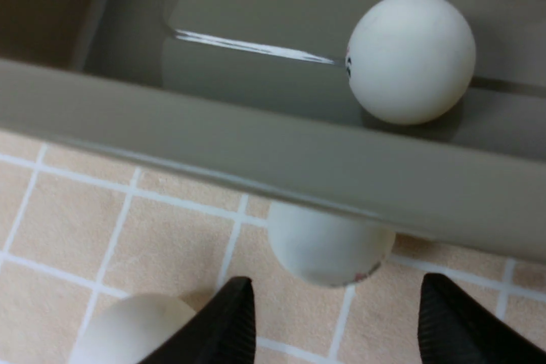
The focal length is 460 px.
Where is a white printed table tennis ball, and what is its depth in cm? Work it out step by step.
Location: (330, 248)
Edge pixels: (268, 236), (382, 262)
Size in pixels = √((382 - 268)² + (262 - 236)²) = 117 px
Actual size ≈ 3.4 cm
Depth = focal length × actual size / size in pixels = 460 × 3.4 / 117 = 13.4 cm
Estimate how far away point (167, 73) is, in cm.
19.1
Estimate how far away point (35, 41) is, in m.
0.18
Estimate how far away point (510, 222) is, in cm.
6.7
